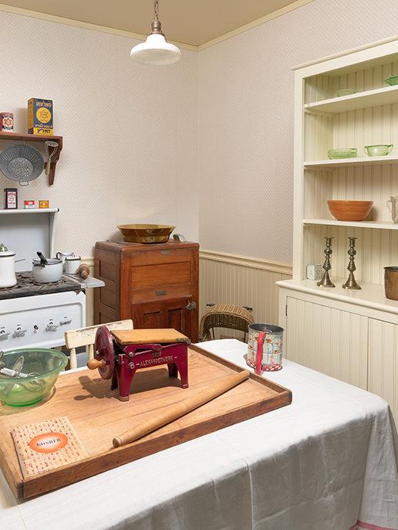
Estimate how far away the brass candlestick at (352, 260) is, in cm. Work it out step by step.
Edge pixels: (351, 236), (351, 289)
Real size ≈ 30.7 cm
Apparent size = 289 - 236 = 53 px
Focal length ≈ 480 px
Distance from the camera = focal length * real size / apparent size = 480 * 30.7 / 53 = 278.0 cm
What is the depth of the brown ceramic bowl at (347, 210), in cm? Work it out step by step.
Edge pixels: (327, 206), (372, 207)
Real size ≈ 25.4 cm
Apparent size = sqrt((372 - 327)^2 + (207 - 206)^2) = 45 px
Distance from the camera = focal length * real size / apparent size = 480 * 25.4 / 45 = 270.9 cm
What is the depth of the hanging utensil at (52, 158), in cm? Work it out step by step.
Edge pixels: (52, 138), (53, 179)
Real size ≈ 30.0 cm
Apparent size = sqrt((53 - 52)^2 + (179 - 138)^2) = 41 px
Distance from the camera = focal length * real size / apparent size = 480 * 30.0 / 41 = 351.2 cm
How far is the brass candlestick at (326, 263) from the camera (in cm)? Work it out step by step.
Edge pixels: (326, 236), (325, 287)
Real size ≈ 29.8 cm
Apparent size = sqrt((326 - 325)^2 + (287 - 236)^2) = 51 px
Distance from the camera = focal length * real size / apparent size = 480 * 29.8 / 51 = 280.5 cm
